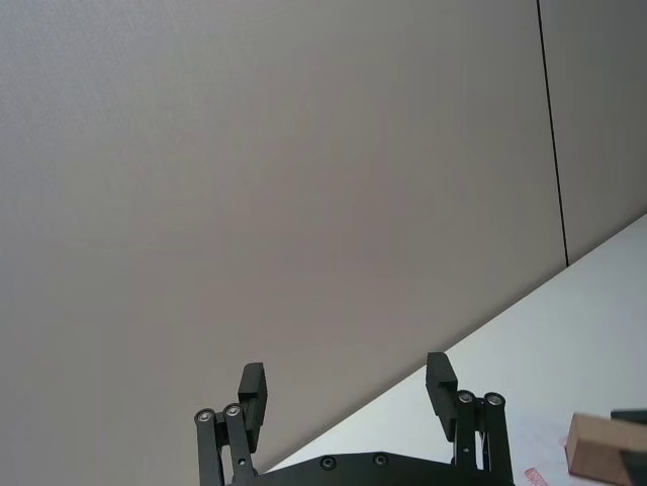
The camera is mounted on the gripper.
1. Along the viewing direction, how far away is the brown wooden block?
19.0 cm
